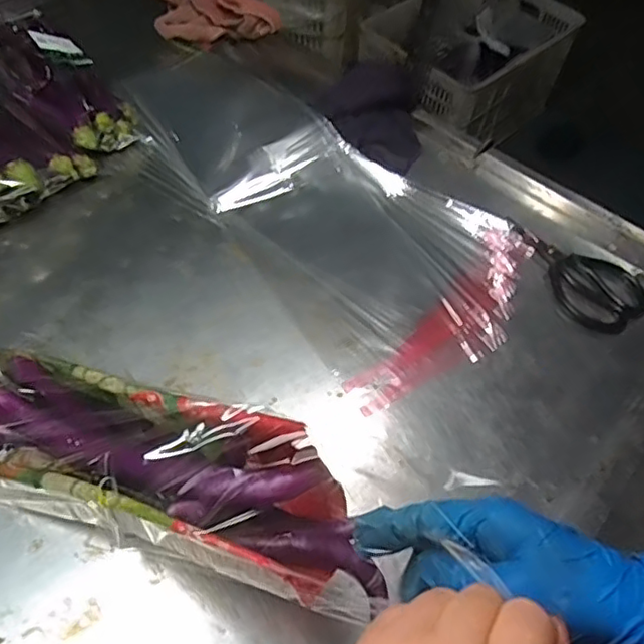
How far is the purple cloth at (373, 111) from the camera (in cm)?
79.8
